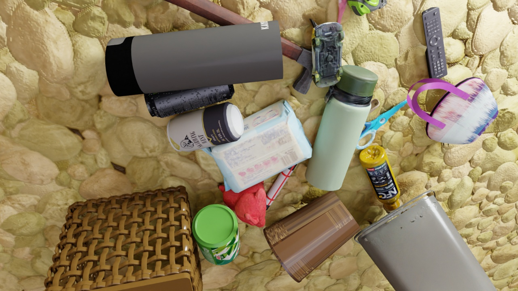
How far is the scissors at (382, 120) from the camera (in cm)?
72.7
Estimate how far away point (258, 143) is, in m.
0.633
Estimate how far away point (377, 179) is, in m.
0.764
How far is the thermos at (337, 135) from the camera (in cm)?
67.6
